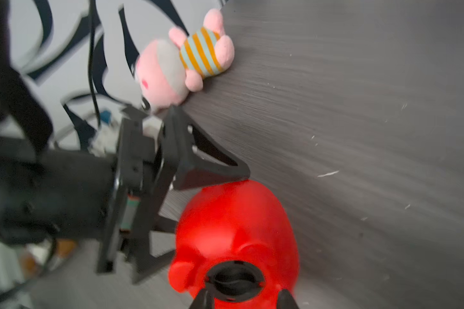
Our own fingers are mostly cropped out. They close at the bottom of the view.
### Which way, and how far, should the hand shift sideways to be centered on the black round belly plug at (235, 278)? (in metres)
Left by 0.013 m.

### Whether the striped shirt at (184, 66) is to the gripper's right.
[a] No [b] Yes
a

### the depth at the striped shirt at (184, 66)?
[a] 0.375 m [b] 0.598 m [c] 0.955 m [d] 0.235 m
a

### How far should I advance the hand so its fingertips are level with the black round belly plug at (235, 278)?
[a] 0.071 m [b] 0.018 m [c] 0.036 m [d] 0.009 m
c

